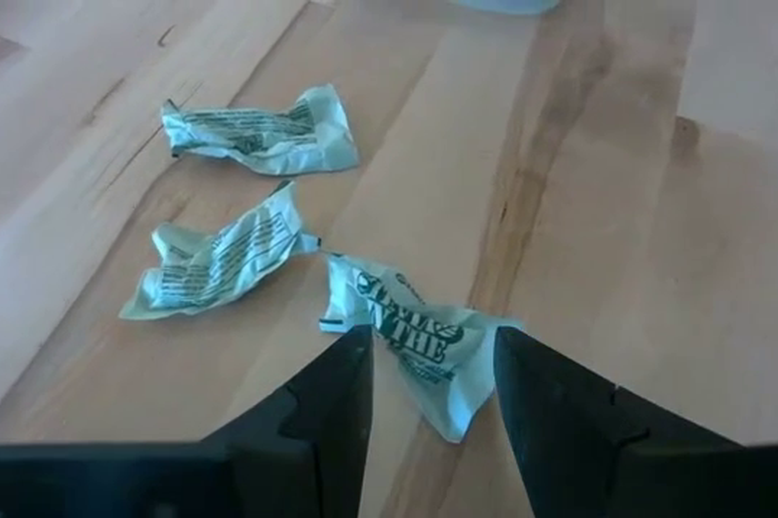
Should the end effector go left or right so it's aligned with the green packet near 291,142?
left

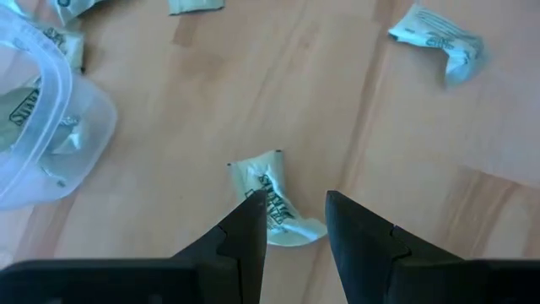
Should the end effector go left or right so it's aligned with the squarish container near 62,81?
left

